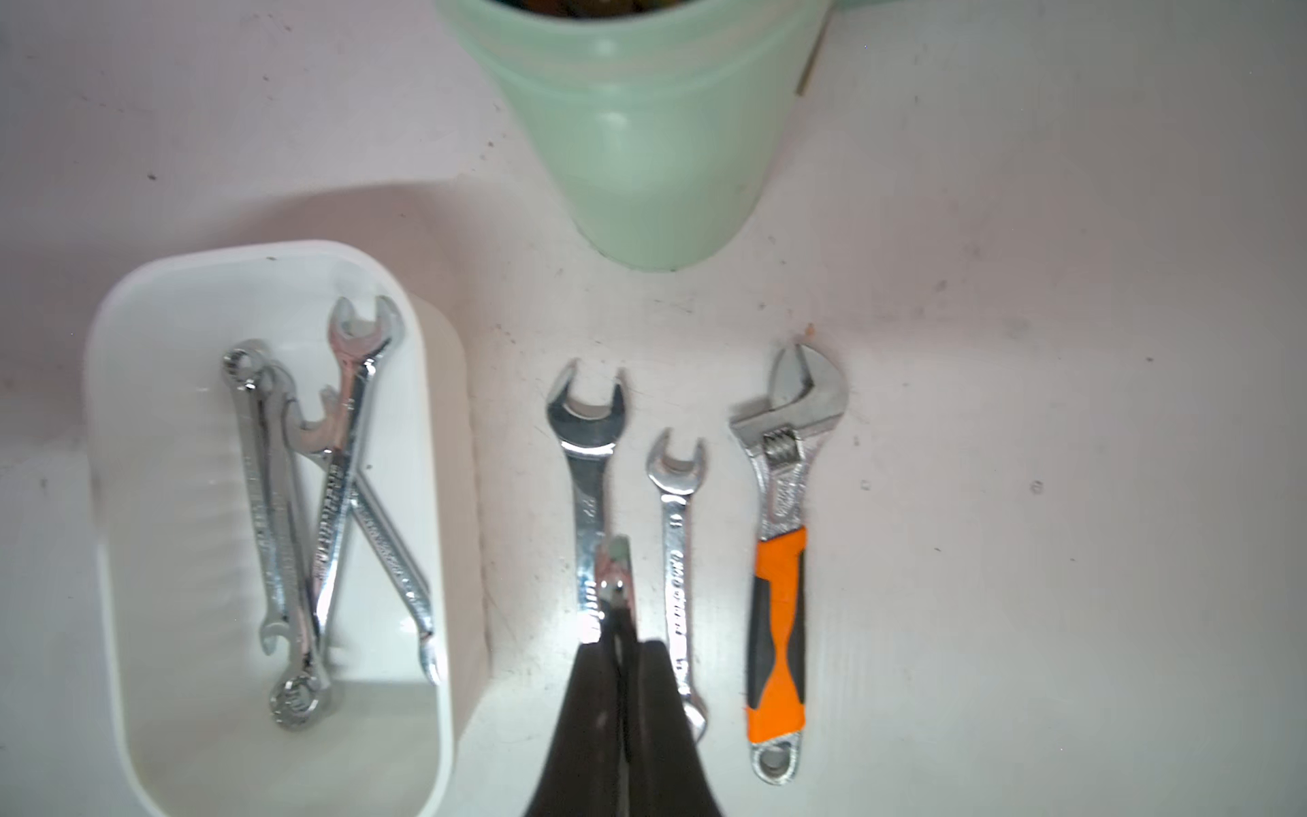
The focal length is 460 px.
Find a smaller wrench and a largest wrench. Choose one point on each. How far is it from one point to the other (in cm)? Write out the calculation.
Smaller wrench: at (361, 342), depth ≈ 25.5 cm
Largest wrench: at (783, 435), depth ≈ 22.7 cm
Difference in the image plane ≈ 23.1 cm
Depth difference = 25.5 - 22.7 = 2.8 cm
Distance = √(difference in the image plane² + depth difference²) = √(23.1² + 2.8²) = 23.3 cm
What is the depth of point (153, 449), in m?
0.234
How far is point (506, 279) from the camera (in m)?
0.248
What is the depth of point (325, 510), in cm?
25.7
